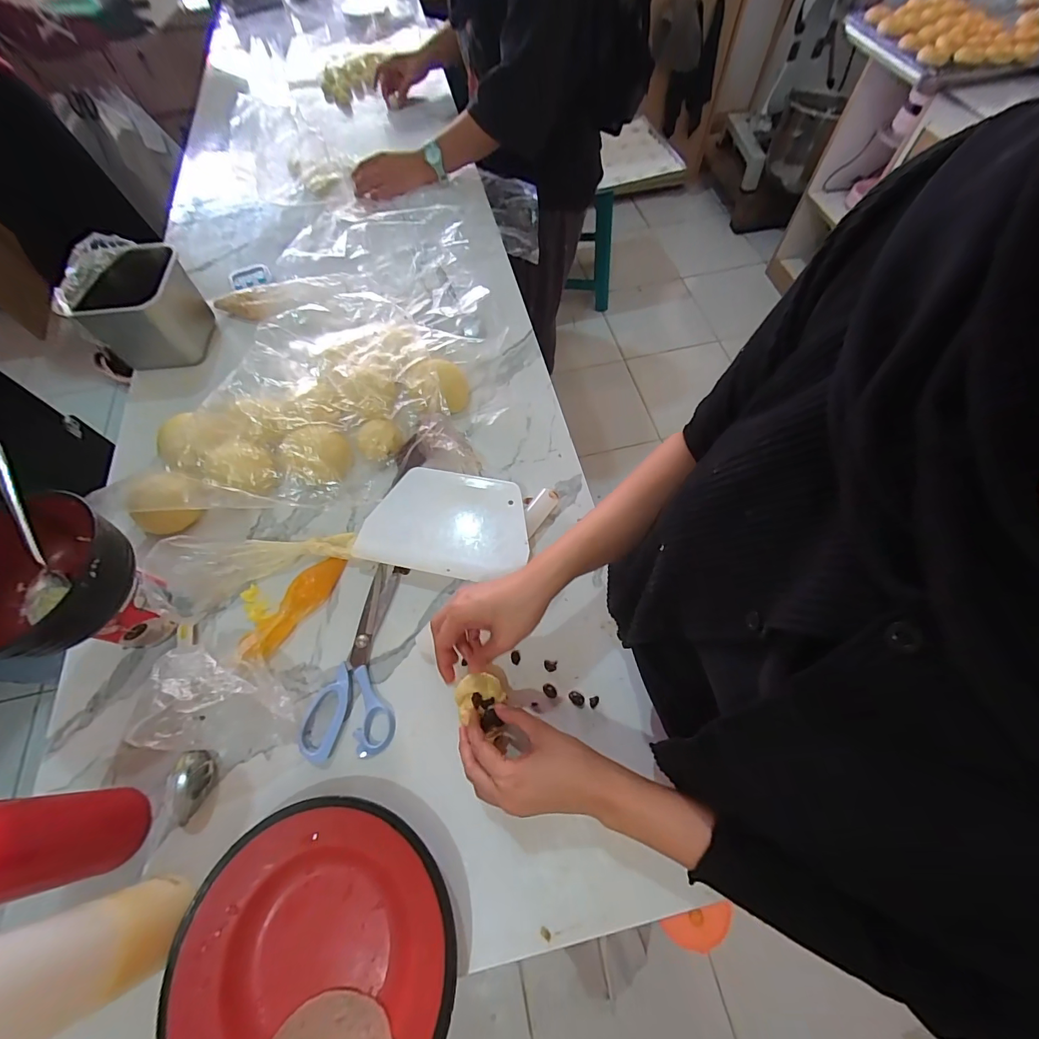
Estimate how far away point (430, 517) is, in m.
0.492
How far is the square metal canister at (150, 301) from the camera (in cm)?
62.0
